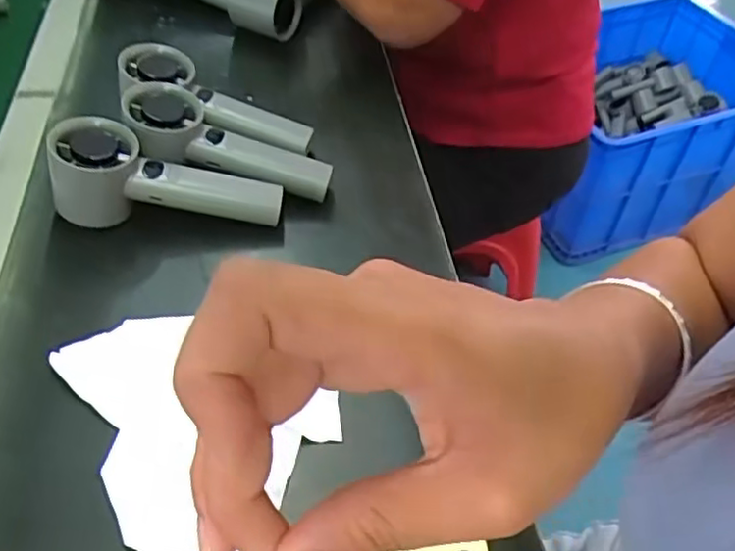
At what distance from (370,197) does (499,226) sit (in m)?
0.421

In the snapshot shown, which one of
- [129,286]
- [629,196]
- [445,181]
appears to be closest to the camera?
[129,286]

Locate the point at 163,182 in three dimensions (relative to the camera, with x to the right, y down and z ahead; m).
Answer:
(-0.141, -0.064, 0.459)

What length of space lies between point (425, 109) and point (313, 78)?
16.3 cm

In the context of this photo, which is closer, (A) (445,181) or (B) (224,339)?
(B) (224,339)

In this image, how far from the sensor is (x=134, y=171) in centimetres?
45.4

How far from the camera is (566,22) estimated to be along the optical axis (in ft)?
2.397

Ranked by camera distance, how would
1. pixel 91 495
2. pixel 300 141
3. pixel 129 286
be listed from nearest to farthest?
pixel 91 495 → pixel 129 286 → pixel 300 141

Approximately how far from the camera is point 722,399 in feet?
0.634

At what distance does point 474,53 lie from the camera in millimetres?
672

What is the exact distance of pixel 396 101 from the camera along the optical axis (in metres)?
0.615

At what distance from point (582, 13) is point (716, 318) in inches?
21.74

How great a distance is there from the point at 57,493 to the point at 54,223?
20.5 cm

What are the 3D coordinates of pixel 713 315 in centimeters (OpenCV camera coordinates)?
(15.7, 1.8, 30.2)

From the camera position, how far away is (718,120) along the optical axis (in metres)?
1.392

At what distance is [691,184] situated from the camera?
1.516 metres

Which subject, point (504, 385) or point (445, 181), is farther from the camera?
point (445, 181)

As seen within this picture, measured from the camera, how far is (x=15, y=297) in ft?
1.373

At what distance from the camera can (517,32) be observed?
68.4 cm

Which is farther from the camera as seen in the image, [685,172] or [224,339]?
[685,172]

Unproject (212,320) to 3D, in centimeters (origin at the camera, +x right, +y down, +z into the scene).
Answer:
(-3.1, 0.9, 13.4)

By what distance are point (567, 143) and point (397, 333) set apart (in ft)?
2.511

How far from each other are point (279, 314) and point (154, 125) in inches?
14.92
